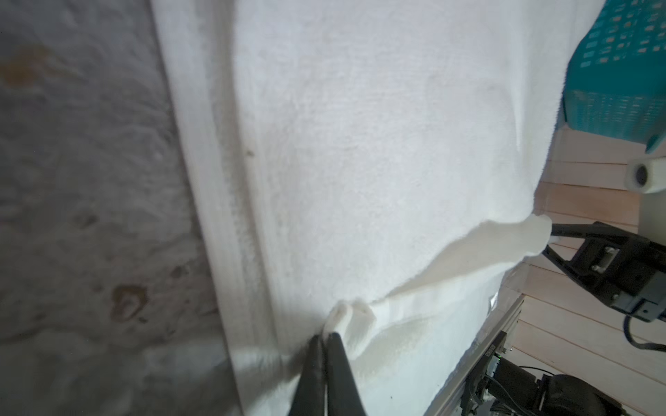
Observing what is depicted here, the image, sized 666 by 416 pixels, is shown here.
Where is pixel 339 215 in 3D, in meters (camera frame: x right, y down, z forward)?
(0.004, 0.001, 0.083)

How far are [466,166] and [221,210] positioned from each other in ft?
0.427

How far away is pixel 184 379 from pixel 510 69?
0.220 metres

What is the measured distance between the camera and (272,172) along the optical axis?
0.216 feet

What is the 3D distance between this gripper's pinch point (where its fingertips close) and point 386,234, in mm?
50

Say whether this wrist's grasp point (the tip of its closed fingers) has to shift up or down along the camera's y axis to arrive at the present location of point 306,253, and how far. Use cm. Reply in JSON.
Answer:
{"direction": "up", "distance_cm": 3.8}

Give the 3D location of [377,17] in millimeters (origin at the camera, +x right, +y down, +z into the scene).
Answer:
(15, -55, 71)

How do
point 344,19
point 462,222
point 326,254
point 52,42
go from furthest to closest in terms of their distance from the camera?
point 462,222 > point 326,254 > point 344,19 > point 52,42

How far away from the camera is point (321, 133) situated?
0.226ft

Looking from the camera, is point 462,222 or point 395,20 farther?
point 462,222

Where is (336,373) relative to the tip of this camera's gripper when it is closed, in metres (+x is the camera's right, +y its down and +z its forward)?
(0.004, -0.005, -0.023)

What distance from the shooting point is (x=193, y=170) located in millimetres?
57

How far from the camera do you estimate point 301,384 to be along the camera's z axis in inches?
2.71

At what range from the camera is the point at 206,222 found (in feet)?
0.202

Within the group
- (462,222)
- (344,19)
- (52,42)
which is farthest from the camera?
(462,222)

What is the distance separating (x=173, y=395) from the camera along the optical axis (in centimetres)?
6.7

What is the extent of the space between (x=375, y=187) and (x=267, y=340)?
0.065m

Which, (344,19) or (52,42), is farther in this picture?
(344,19)

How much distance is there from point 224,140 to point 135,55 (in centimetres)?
2.1

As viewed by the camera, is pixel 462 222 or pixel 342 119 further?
pixel 462 222

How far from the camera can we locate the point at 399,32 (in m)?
0.077

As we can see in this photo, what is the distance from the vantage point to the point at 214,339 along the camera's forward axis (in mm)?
71

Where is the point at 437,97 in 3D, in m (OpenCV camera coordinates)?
(0.048, -0.046, 0.100)

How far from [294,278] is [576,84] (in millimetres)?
434

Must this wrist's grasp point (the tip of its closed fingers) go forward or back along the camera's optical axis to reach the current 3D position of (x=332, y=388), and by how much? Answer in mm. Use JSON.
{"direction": "back", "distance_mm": 27}

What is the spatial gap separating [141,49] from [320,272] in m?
0.075

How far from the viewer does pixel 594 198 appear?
530mm
